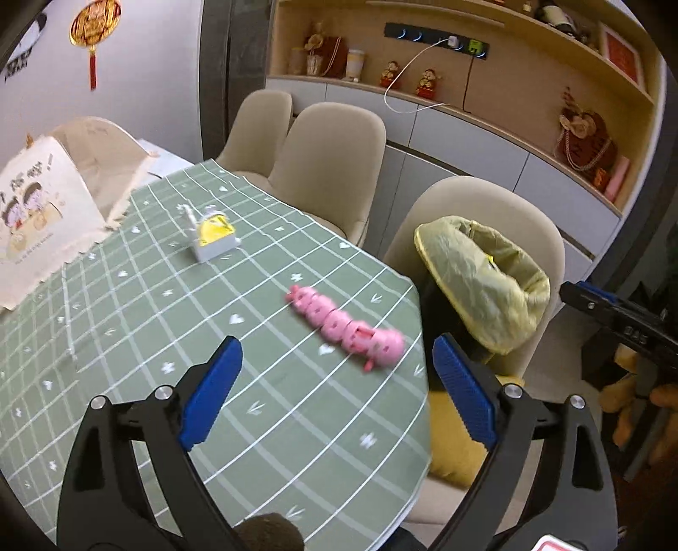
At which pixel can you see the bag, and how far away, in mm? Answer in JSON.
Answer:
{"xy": [479, 276], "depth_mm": 272}

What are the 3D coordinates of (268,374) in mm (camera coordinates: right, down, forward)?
(-68, 104, 240)

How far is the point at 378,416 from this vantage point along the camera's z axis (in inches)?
8.78

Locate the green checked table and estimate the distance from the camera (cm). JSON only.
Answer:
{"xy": [127, 318], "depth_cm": 24.7}

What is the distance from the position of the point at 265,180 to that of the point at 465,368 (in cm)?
122.9

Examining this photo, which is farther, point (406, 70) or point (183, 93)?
point (183, 93)

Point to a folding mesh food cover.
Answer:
[34, 212]

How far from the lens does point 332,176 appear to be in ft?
2.949

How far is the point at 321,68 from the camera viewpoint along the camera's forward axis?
1.048m

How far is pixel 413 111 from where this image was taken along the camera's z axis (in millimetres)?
773

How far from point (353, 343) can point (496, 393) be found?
195 millimetres

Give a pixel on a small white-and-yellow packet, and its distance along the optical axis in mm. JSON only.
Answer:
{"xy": [214, 235], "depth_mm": 335}

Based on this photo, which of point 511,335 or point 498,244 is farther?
point 498,244

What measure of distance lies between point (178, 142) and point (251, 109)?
96.8 centimetres

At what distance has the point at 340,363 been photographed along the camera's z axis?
0.854ft

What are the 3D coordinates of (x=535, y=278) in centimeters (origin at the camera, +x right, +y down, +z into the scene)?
(34.8, 1.3, 35.6)

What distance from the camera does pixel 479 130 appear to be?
2.199 ft

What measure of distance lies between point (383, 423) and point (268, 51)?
1510 mm

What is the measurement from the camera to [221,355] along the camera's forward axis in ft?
0.305

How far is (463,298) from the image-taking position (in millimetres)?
281

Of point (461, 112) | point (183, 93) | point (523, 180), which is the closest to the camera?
point (523, 180)
